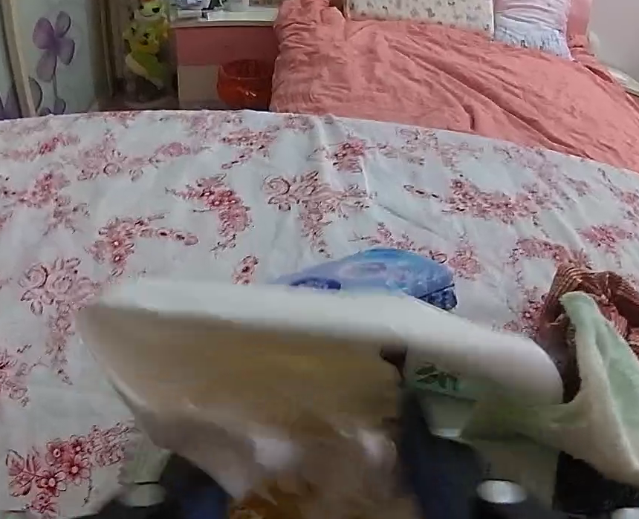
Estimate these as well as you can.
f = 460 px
Find the depth of point (254, 33). No need to be exact.
Answer:
About 1.7 meters
Could you work out the distance between the pale cream sheet at (251, 344) and the blue packet at (377, 274)? No need to be exact.
Answer:
About 0.1 meters
How far is the pale cream sheet at (251, 344) from me, looking through this camera? No need to be exact.
Answer:
About 0.1 meters
Is the camera closer to the blue packet at (377, 274) than to point (165, 438)? (Y/N)
Answer:
N
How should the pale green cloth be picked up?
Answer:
Pinch a loose fold and lift gently.
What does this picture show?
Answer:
A gripper's view of a white floral sheet with a blurry pale item in front, a blue item and some cloths on it, and a bed with pink bedding behind.
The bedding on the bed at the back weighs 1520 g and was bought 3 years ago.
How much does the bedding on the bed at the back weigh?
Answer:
It weighs 1520 g.
